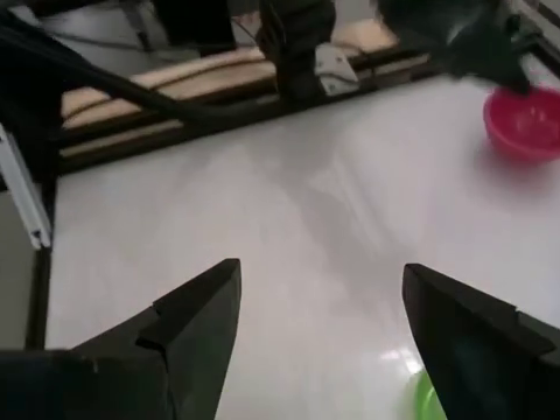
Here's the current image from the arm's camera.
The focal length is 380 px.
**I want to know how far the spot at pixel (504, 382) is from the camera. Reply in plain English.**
Measured from the camera, the spot at pixel (504, 382) is 63 millimetres away.

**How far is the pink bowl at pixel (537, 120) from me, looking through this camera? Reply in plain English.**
Looking through the camera, the pink bowl at pixel (537, 120) is about 487 millimetres away.

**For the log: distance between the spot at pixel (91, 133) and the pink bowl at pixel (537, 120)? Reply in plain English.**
The distance of the spot at pixel (91, 133) from the pink bowl at pixel (537, 120) is about 628 millimetres.

